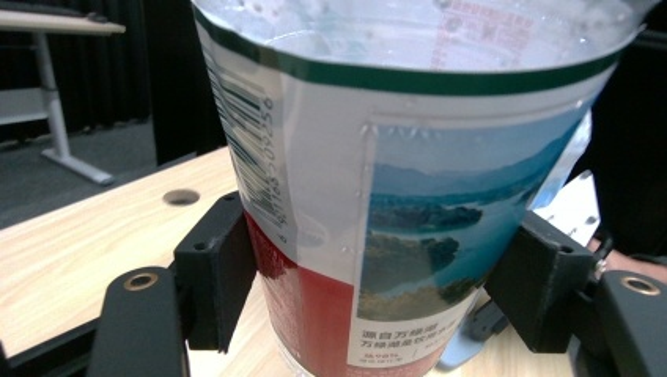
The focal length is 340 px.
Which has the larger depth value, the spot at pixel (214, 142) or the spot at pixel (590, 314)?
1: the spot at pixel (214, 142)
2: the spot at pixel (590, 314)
1: the spot at pixel (214, 142)

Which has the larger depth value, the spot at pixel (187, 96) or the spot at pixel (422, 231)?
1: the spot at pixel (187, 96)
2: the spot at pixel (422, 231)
1: the spot at pixel (187, 96)

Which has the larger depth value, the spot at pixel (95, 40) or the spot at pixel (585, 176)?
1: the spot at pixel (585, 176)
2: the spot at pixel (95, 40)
2: the spot at pixel (95, 40)

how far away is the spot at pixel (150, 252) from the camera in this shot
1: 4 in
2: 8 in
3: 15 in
3: 15 in

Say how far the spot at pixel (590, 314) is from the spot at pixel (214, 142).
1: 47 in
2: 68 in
2: 68 in

